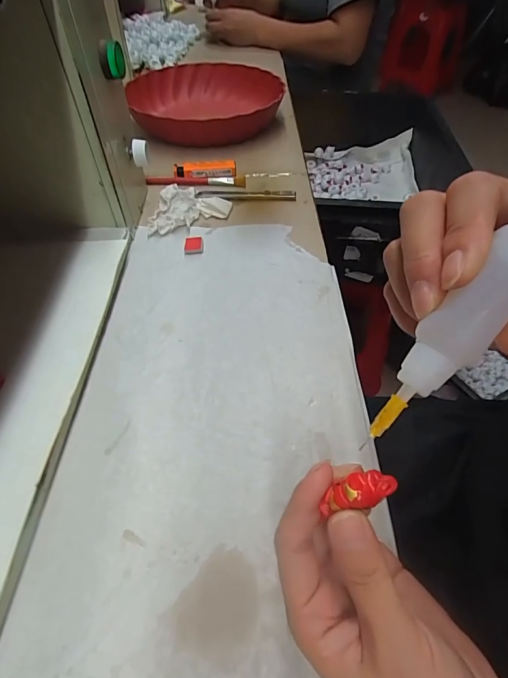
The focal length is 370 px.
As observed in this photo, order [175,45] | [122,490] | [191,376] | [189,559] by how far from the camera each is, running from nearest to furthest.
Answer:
[189,559] → [122,490] → [191,376] → [175,45]

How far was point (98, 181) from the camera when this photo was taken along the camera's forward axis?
1.161 ft

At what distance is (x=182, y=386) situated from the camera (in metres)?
0.287

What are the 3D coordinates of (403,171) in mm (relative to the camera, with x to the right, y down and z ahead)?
(389, -435, 976)

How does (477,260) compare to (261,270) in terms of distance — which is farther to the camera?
(261,270)

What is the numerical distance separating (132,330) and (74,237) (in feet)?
0.452

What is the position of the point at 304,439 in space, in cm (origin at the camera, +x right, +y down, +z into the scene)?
(3.5, 6.9, 25.8)

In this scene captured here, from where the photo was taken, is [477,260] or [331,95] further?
[331,95]

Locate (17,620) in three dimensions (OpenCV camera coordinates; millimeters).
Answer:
(-124, 147, 196)

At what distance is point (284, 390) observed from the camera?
0.281 m

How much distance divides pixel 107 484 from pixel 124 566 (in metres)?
0.050

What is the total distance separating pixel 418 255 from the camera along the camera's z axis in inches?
5.60

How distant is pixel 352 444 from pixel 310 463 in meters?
0.032

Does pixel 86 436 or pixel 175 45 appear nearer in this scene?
pixel 86 436

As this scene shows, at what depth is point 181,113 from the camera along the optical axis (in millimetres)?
677

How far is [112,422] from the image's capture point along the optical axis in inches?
10.53

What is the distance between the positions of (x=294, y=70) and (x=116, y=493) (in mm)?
1160

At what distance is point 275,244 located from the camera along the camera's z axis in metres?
0.396

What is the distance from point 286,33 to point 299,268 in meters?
0.836

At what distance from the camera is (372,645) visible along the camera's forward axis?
13.9 centimetres

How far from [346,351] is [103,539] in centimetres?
21.1

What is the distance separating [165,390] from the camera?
0.285m

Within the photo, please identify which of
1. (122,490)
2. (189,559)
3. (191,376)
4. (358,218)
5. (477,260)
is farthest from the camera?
(358,218)
